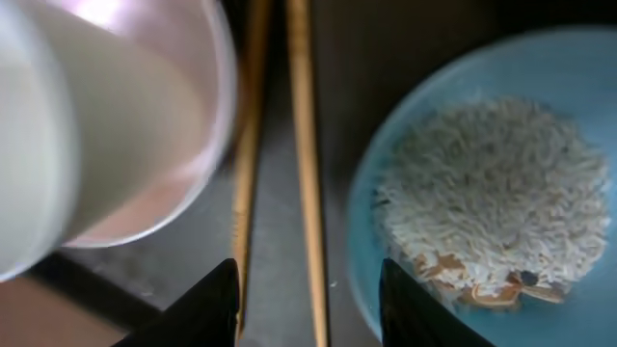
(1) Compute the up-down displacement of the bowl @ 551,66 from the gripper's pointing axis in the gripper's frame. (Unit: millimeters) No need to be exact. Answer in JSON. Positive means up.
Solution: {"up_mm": 59}
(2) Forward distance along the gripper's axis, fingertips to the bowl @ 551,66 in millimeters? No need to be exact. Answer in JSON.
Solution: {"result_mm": 47}
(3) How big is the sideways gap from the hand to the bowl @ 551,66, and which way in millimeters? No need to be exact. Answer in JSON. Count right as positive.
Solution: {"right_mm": 89}
